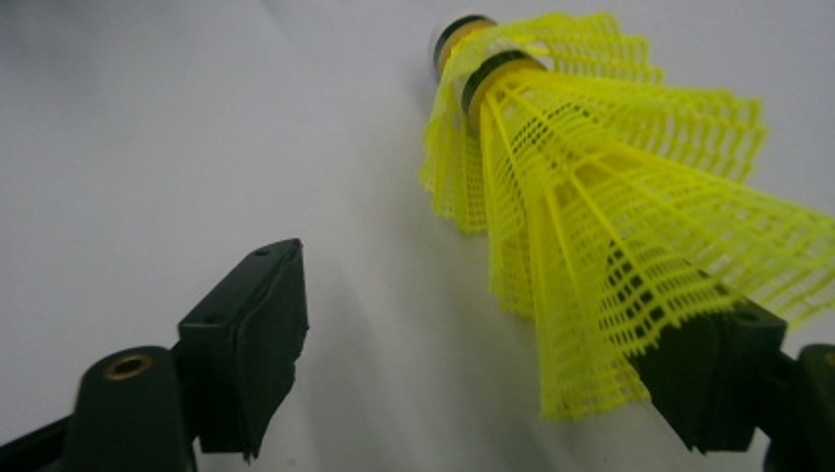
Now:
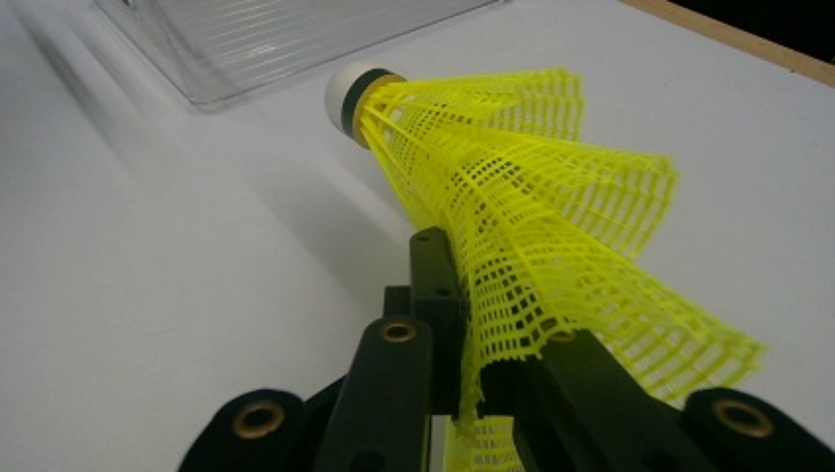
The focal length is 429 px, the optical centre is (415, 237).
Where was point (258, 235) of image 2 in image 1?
[407, 111]
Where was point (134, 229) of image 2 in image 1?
[283, 86]
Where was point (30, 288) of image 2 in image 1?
[187, 125]
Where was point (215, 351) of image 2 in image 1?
[357, 217]
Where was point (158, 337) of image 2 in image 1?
[302, 193]
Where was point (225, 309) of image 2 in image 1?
[369, 179]
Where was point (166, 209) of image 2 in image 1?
[315, 72]
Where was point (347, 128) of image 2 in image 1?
moved
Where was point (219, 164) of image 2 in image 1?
[370, 35]
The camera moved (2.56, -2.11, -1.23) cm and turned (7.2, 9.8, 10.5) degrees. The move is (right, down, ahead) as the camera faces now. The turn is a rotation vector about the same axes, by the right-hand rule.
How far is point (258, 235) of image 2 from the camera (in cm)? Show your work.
Match in image 1: (407, 111)
Lens distortion: small
Without the rotation = (407, 111) rotated by (-7.2, -9.8, -10.5) degrees = (316, 176)
Parallax in y = 176 − 235 = -59 px
Pixels from centre = 176 − 237 = -61 px
Depth = (focal length × move down − pixels from centre × move ahead) ÷ parallax = (429 × (-2.11) − (-61) × (-1.23)) ÷ (-59) = (-905.19 − 75.03) ÷ (-59) = -980.22 ÷ (-59) = 16.6 cm
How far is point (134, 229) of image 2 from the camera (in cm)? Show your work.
Match in image 1: (283, 86)
Lens distortion: small
Without the rotation = (283, 86) rotated by (-7.2, -9.8, -10.5) degrees = (181, 169)
Parallax in y = 169 − 229 = -60 px
Pixels from centre = 169 − 237 = -68 px
Depth = (focal length × move down − pixels from centre × move ahead) ÷ parallax = (429 × (-2.11) − (-68) × (-1.23)) ÷ (-60) = (-905.19 − 83.64) ÷ (-60) = -988.83 ÷ (-60) = 16.5 cm
